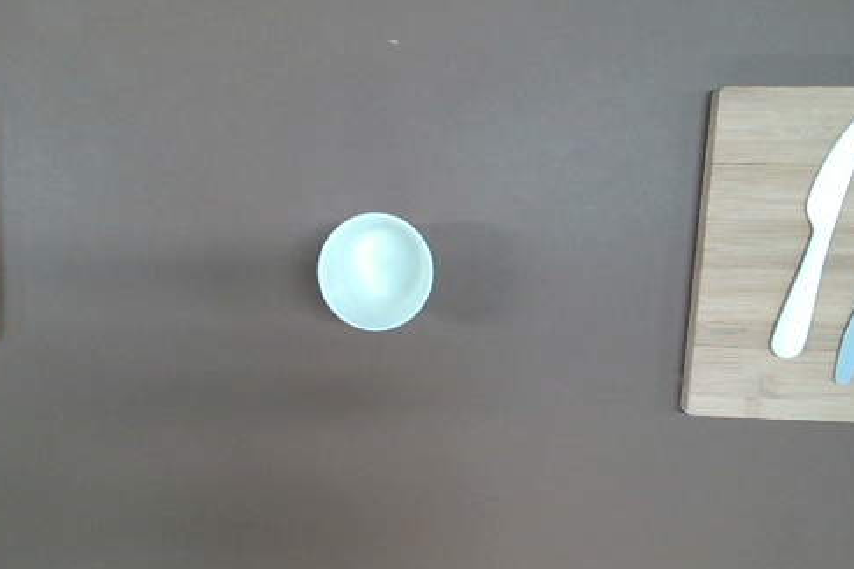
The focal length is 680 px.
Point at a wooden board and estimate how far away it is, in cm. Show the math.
Position in the image: (774, 137)
Edges: (822, 88), (822, 418)
Size in the image = 418 - 88 = 330 px
Real size ≈ 23.8 cm
Depth = focal length * real size / size in the image = 680 * 23.8 / 330 = 49.0 cm
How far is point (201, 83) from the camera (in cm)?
50.6
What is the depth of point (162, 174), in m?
0.523
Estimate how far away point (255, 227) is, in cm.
52.6
